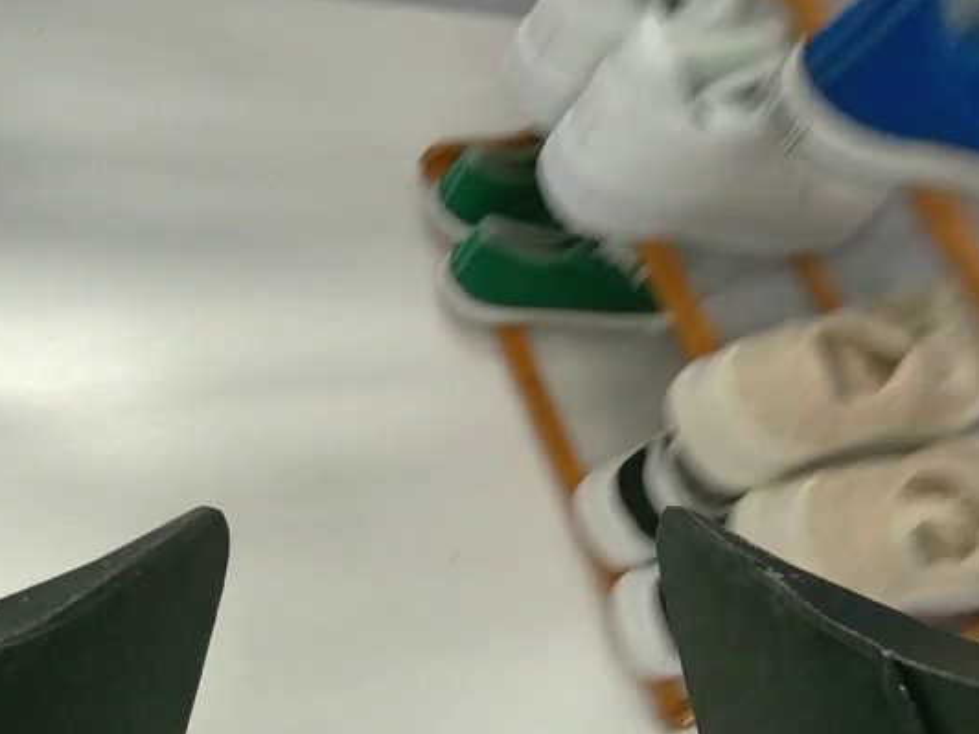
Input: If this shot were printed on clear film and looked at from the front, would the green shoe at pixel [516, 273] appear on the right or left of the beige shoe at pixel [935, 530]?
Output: left
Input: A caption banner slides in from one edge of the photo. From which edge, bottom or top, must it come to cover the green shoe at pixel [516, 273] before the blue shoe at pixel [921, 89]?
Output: bottom
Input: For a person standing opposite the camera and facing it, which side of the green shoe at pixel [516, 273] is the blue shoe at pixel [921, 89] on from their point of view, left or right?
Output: left
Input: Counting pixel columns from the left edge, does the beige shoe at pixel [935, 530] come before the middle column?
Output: no
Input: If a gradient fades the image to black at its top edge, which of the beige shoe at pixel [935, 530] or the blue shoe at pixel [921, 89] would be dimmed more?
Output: the blue shoe
